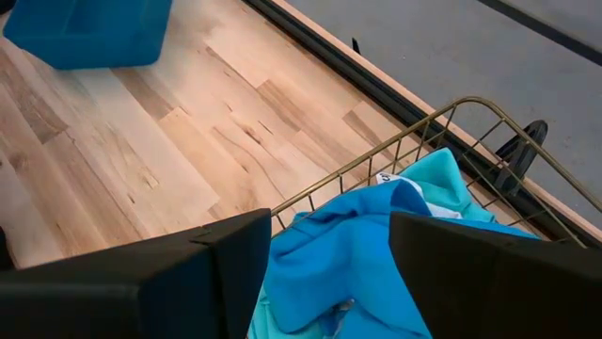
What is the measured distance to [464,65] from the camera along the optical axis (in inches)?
57.19

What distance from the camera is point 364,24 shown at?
1.594m

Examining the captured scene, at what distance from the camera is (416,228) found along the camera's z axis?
8.7 centimetres

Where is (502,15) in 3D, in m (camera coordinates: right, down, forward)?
(1.034, -0.797, 1.555)

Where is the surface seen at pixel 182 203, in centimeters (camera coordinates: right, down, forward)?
(-14.2, 3.9, 36.6)

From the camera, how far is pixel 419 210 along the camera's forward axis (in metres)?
0.241

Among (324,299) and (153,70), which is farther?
(153,70)

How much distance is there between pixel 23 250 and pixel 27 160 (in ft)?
0.403

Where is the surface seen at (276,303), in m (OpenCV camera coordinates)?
(-0.019, 0.102, 0.236)

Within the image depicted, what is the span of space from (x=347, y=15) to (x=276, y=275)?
5.530 feet

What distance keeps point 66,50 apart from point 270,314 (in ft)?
1.467

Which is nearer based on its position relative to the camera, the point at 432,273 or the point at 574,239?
the point at 432,273

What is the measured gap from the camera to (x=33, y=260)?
350 mm

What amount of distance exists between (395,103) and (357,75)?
6.3 cm

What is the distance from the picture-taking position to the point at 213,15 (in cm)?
48.2

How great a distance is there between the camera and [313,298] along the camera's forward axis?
9.06 inches

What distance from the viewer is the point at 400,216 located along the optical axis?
0.097 meters

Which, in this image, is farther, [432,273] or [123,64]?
[123,64]

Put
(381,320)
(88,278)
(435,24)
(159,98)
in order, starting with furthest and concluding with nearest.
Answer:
(435,24)
(159,98)
(381,320)
(88,278)

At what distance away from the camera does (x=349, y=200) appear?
0.801 feet

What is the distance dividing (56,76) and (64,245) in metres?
0.265

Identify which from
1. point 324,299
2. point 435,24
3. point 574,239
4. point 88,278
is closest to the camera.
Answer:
point 88,278

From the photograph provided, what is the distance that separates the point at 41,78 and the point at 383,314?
1.851 ft
